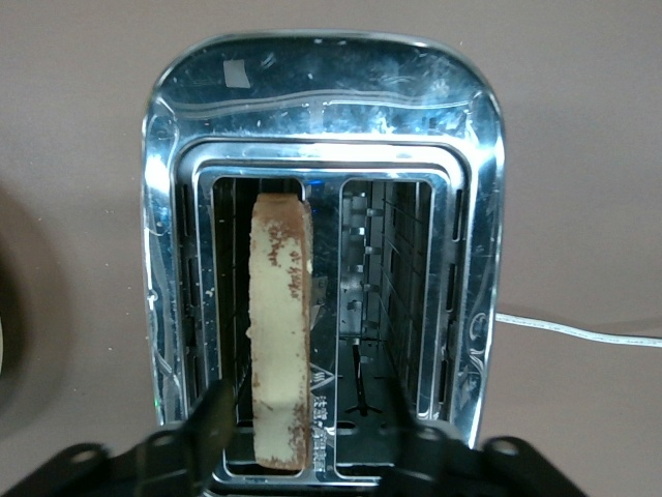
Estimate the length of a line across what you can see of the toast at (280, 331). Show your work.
Physical size ~ 2.0 cm
Edges: (246, 331), (309, 332)
Size in the image = sqrt((309 - 246)**2 + (332 - 331)**2) = 63 px
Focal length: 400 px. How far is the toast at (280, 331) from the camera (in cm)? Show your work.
Distance from the camera = focal length * physical size / size in the image = 400 * 2.0 / 63 = 12.7 cm
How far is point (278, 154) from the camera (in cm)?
15.8
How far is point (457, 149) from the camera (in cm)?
15.9
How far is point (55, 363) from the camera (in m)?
0.371
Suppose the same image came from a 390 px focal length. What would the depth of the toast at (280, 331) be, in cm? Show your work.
Distance from the camera = focal length * physical size / size in the image = 390 * 2.0 / 63 = 12.4 cm
